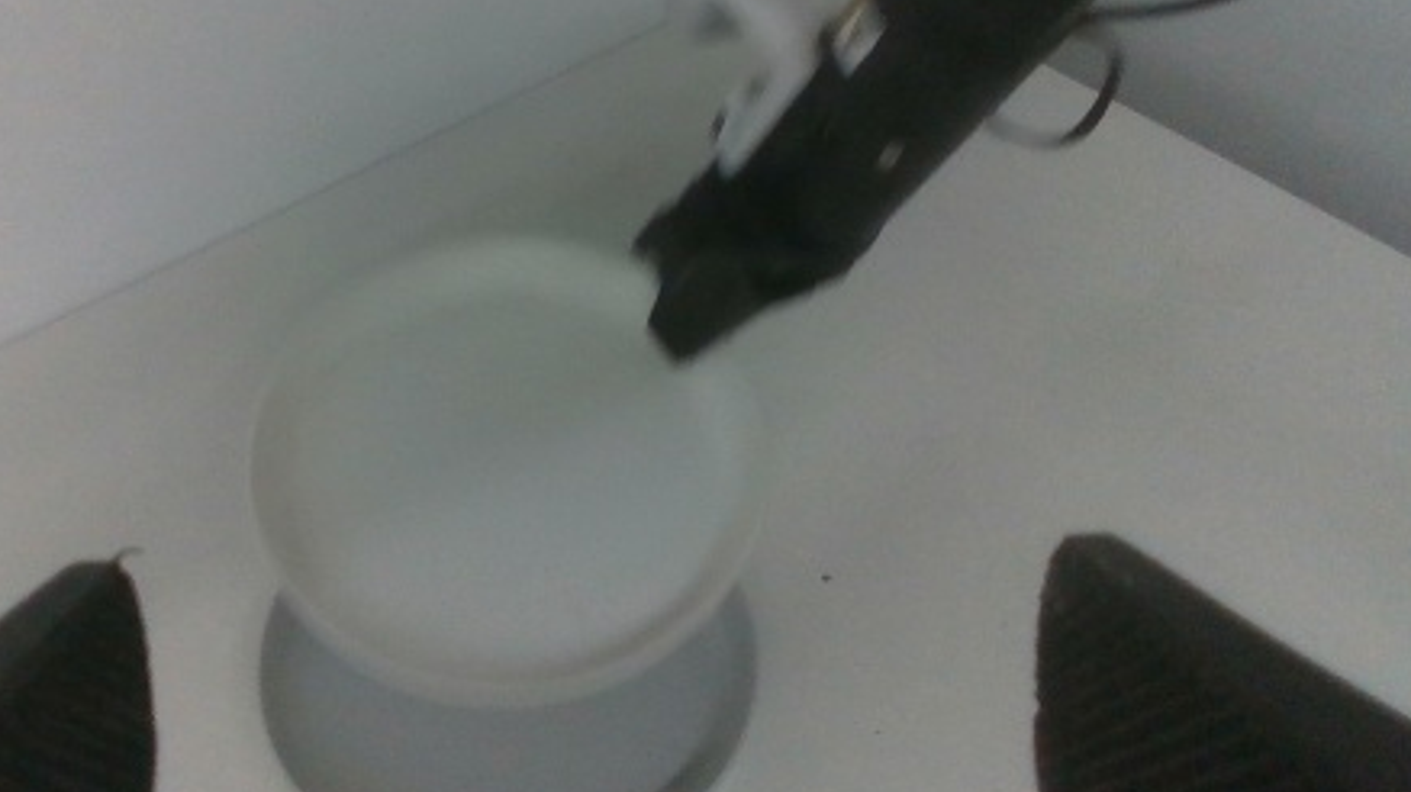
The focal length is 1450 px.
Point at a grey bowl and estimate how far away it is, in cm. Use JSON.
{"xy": [478, 761], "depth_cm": 53.1}
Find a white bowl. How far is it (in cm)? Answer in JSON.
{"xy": [494, 478], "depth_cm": 53.7}
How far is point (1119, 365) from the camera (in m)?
0.67
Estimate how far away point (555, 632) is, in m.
0.50
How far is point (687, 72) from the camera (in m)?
0.84
